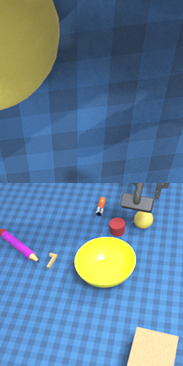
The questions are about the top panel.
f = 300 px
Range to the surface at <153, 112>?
The surface at <153, 112> sits about 5.3 in away.
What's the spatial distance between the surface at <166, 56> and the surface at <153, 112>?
roughly 1.1 in
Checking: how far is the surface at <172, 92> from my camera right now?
5.1 in from the camera.
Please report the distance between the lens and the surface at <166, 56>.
That's 4.7 in.
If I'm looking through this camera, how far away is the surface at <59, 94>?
The camera is 4.6 in from the surface at <59, 94>.
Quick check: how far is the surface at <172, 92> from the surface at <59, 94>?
Best guess: 1.8 in.
